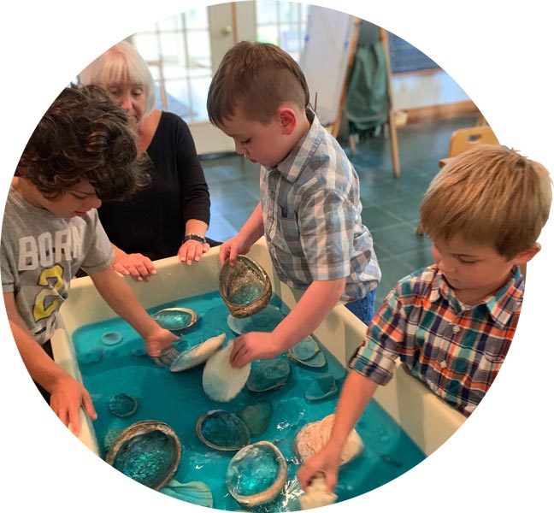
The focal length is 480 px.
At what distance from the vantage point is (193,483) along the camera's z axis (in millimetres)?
709

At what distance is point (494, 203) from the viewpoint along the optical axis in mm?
570

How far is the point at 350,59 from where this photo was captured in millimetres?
2664

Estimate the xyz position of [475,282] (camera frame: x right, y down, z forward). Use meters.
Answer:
(0.26, 0.03, 0.63)

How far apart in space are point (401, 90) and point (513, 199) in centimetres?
355

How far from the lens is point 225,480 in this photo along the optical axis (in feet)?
2.35

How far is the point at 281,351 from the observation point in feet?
2.62

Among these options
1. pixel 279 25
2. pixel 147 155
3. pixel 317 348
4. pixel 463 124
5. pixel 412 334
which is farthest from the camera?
pixel 463 124

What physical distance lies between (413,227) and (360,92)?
112 centimetres

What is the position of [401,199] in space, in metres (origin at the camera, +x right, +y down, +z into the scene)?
(0.66, -0.30, 2.55)

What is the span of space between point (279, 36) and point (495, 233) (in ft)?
8.07

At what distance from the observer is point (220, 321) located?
101 centimetres

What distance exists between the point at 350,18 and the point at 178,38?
0.95 metres

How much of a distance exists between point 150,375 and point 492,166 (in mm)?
668

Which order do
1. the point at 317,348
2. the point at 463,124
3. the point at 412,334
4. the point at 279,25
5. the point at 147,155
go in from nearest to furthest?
the point at 412,334, the point at 317,348, the point at 147,155, the point at 279,25, the point at 463,124

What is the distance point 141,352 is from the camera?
94cm

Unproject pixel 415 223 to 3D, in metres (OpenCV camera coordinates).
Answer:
(0.66, -0.16, 2.27)

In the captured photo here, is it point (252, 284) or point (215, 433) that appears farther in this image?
point (252, 284)

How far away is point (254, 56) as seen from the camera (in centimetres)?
73

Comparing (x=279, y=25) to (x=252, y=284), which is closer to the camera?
(x=252, y=284)

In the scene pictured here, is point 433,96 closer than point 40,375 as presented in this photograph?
No

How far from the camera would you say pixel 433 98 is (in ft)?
13.0

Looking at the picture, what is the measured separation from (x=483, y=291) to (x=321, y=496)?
1.19ft
